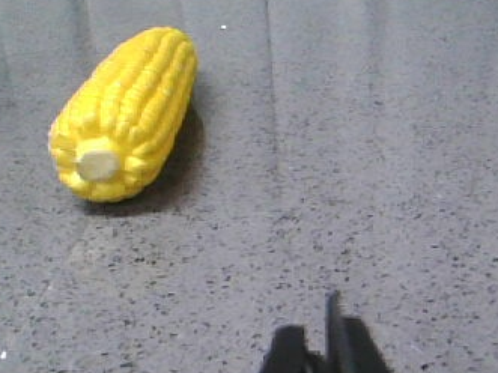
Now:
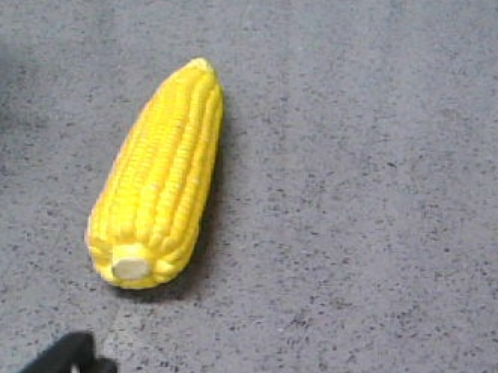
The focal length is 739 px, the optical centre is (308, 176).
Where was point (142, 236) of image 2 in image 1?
[107, 126]
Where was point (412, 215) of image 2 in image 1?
[405, 134]
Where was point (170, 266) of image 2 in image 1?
[140, 163]
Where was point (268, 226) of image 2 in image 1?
[251, 153]
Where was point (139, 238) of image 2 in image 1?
[104, 128]
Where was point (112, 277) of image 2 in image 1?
[78, 182]
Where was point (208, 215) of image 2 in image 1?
[186, 152]
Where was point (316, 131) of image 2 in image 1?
[298, 88]
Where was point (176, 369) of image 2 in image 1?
[153, 262]
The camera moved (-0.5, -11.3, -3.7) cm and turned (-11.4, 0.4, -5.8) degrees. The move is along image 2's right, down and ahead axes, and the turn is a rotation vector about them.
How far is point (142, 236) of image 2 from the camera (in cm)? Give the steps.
Same point in image 1: (107, 126)
Lens distortion: small
Corrected for the turn = (107, 126) rotated by (11.4, -0.4, 5.8) degrees = (108, -47)
Shift in y = -47 - 236 = -283 px
Pixels from centre = -47 - 176 = -223 px
Depth = (focal length * move down - pixels from centre * move ahead) / shift = (739 * (-11.3) - (-223) * (-3.7)) / (-283) = (-8350.7 - 825.1) / (-283) = -9175.8 / (-283) = 32.4 cm
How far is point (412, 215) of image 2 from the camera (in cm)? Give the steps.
Same point in image 1: (405, 134)
Lens distortion: small
Corrected for the turn = (405, 134) rotated by (11.4, -0.4, 5.8) degrees = (414, -7)
Shift in y = -7 - 215 = -222 px
Pixels from centre = -7 - 176 = -183 px
Depth = (focal length * move down - pixels from centre * move ahead) / shift = (739 * (-11.3) - (-183) * (-3.7)) / (-222) = (-8350.7 - 677.1) / (-222) = -9027.8 / (-222) = 40.7 cm
